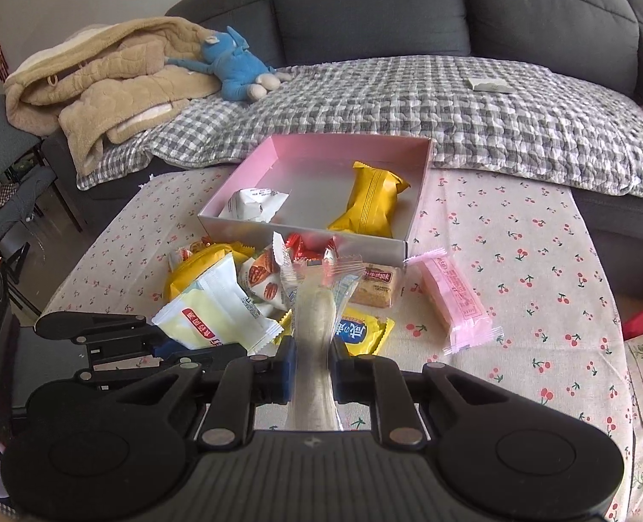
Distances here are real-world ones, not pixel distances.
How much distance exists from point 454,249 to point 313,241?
14.6 cm

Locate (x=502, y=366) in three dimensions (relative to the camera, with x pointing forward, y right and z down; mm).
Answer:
(215, 145, 83)

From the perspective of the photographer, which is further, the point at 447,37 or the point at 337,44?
the point at 337,44

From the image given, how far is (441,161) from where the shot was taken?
0.400m

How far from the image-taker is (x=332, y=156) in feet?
1.500

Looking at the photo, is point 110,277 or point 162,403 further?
point 110,277

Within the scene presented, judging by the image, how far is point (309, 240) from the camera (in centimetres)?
31.1

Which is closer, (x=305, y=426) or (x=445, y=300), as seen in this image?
(x=305, y=426)

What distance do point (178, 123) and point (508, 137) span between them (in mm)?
650

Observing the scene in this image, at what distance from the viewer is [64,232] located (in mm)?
1545

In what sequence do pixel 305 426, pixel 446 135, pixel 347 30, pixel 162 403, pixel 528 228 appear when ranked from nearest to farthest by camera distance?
pixel 162 403
pixel 305 426
pixel 528 228
pixel 446 135
pixel 347 30

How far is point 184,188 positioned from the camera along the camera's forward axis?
20.96 inches

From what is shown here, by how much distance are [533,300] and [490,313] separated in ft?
0.165

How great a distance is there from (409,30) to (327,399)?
0.908m

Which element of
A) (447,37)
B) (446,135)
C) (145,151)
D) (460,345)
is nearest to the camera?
(460,345)

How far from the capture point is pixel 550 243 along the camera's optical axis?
0.939ft

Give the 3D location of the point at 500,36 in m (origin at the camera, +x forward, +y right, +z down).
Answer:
(0.587, 0.485, -0.604)

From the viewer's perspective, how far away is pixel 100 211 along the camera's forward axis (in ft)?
2.863

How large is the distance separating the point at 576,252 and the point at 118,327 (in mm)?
437

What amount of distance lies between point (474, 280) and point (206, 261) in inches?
10.13

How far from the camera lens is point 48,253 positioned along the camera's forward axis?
147.4cm

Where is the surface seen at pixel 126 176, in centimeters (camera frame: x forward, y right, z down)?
(68.8, -49.9, -22.3)

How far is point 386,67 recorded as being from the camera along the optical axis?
66.0 centimetres
